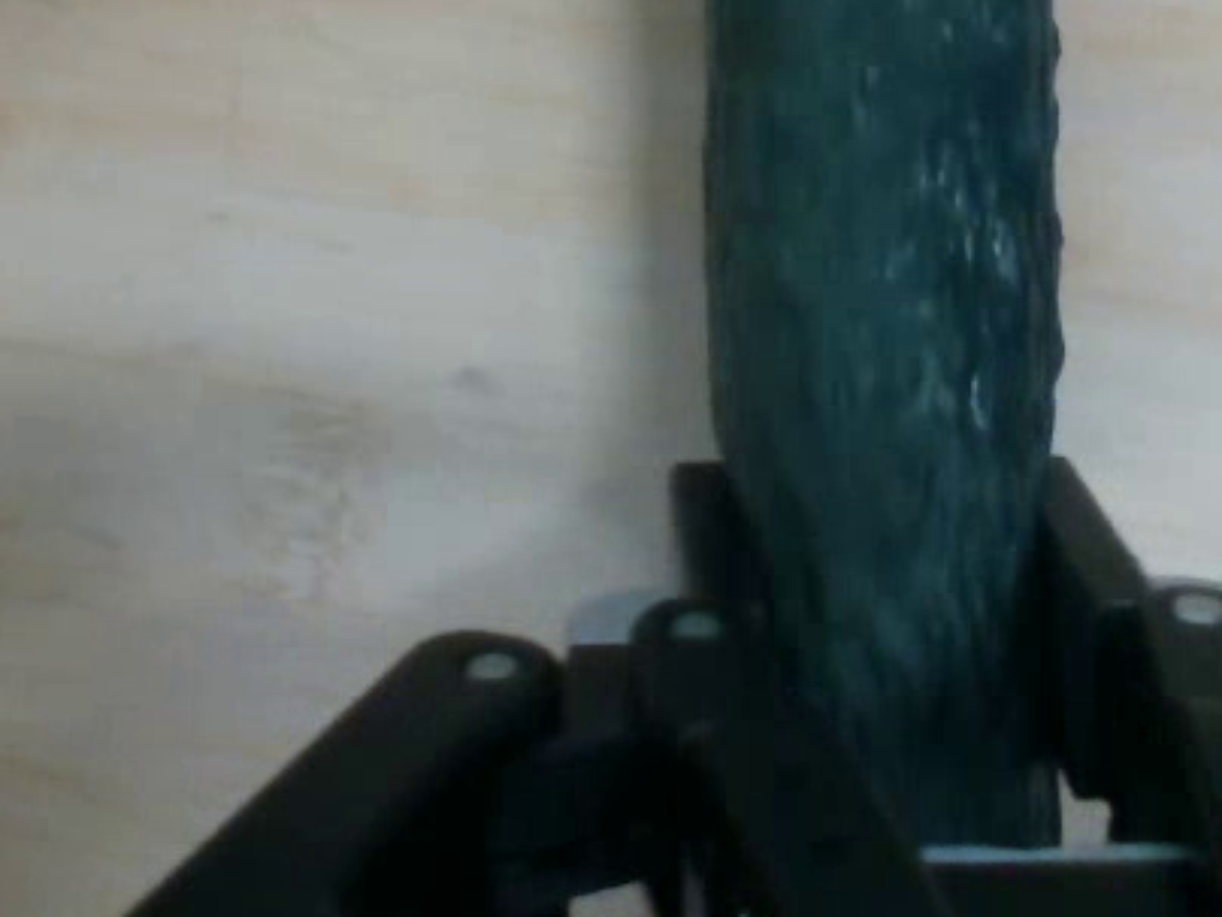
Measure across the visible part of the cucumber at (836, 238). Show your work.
Physical span ≈ 3.4 cm
Opposite edges: (710, 243), (1057, 230)
Apparent span = √((1057 − 710)² + (243 − 230)²) = 347 px
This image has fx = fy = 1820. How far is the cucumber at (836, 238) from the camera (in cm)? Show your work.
Depth = focal length × physical span / apparent span = 1820 × 3.4 / 347 = 17.8 cm
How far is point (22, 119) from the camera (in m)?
0.240
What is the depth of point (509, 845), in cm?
14.2
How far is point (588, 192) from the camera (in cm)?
23.7
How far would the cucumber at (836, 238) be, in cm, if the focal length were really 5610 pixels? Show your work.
Depth = focal length × physical span / apparent span = 5610 × 3.4 / 347 = 55.0 cm
